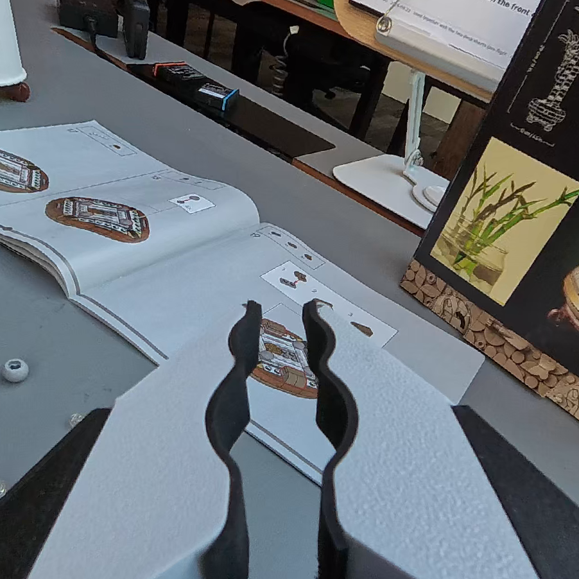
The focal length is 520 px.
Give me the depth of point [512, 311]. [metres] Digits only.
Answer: 0.333
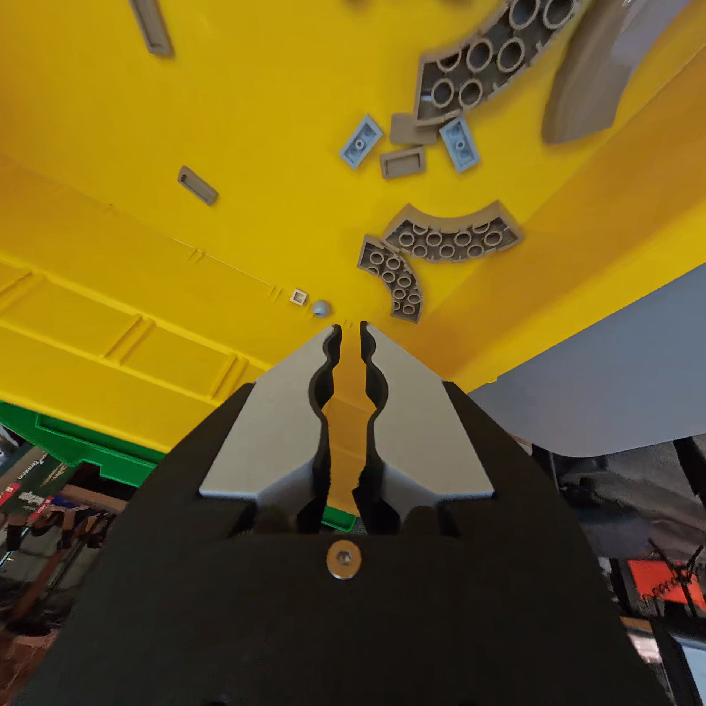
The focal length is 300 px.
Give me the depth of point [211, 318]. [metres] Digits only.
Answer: 0.152
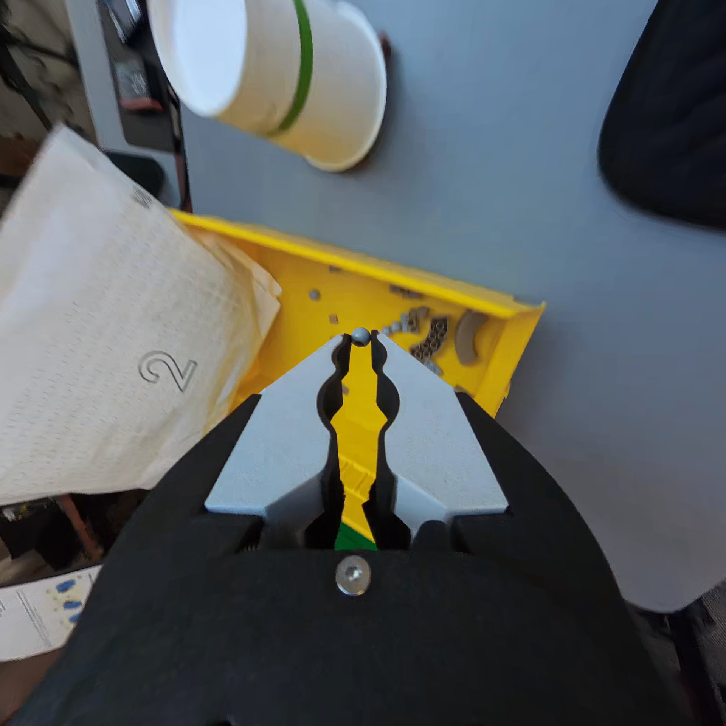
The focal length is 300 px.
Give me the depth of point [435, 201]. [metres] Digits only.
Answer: 0.230
